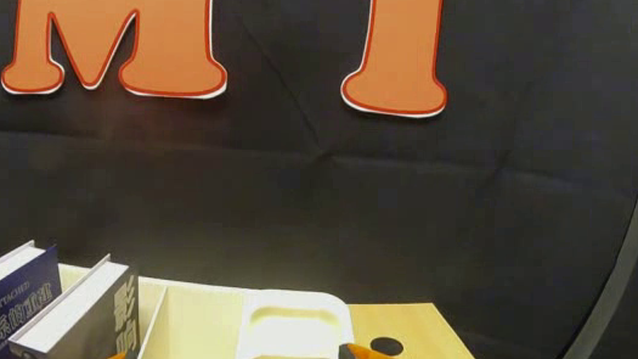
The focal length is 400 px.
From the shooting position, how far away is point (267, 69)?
491 mm

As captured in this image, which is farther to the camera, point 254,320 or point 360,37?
point 360,37

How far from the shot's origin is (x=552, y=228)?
659 millimetres

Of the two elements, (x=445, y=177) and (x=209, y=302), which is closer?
(x=209, y=302)

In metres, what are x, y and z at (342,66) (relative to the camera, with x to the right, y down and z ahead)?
(0.036, -0.169, 0.503)

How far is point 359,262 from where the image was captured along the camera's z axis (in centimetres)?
63.7

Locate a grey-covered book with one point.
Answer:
(77, 332)

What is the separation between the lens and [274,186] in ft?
1.839

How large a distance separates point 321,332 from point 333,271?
1.075 ft

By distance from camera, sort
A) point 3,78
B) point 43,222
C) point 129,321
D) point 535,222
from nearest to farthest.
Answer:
point 129,321
point 3,78
point 43,222
point 535,222

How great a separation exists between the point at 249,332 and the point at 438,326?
16.96 inches

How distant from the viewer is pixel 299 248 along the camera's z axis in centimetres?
61.5

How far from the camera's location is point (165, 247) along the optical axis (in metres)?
0.588

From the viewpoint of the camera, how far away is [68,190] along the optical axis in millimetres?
523

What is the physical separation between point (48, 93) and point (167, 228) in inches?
11.93

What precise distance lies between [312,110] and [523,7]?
0.403m

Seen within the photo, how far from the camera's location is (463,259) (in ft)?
2.156

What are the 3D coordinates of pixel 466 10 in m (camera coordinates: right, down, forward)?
(0.230, -0.274, 0.498)
